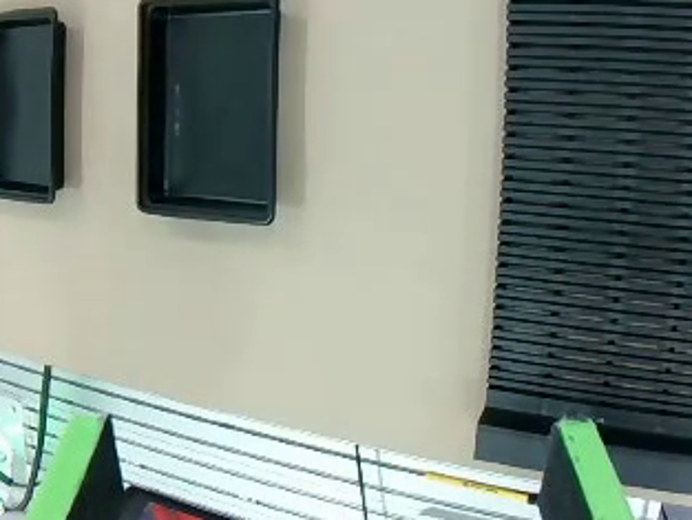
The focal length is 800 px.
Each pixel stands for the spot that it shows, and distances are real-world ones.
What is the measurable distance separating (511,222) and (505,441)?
0.529ft

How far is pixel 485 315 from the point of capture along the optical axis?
0.605 meters

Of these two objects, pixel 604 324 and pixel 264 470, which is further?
pixel 264 470

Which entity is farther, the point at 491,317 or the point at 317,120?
the point at 317,120

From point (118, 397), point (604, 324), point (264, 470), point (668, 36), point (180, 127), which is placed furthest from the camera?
point (118, 397)

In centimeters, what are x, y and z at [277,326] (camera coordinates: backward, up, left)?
(-68.3, -5.8, 5.9)

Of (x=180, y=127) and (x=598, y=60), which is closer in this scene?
(x=598, y=60)

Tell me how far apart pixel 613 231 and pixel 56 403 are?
779 mm

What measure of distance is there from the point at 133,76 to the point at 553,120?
1.267 feet

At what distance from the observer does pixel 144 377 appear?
2.481ft

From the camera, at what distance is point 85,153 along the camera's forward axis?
29.09 inches

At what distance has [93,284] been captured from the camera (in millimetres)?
763

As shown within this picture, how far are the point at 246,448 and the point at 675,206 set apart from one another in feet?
1.870

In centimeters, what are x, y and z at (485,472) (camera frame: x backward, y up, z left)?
(-77.3, -21.5, -14.1)

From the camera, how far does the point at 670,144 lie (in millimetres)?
505

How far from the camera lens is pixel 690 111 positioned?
0.496m

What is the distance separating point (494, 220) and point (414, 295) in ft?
0.293

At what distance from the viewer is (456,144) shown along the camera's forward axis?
589 mm

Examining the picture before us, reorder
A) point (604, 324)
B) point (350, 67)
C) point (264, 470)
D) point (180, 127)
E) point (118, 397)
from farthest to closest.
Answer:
point (118, 397), point (264, 470), point (180, 127), point (350, 67), point (604, 324)

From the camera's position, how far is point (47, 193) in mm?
732

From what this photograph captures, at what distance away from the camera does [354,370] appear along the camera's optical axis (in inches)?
25.98

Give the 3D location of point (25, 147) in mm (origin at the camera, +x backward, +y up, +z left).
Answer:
(-770, 115, 333)

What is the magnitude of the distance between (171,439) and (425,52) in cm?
58.5
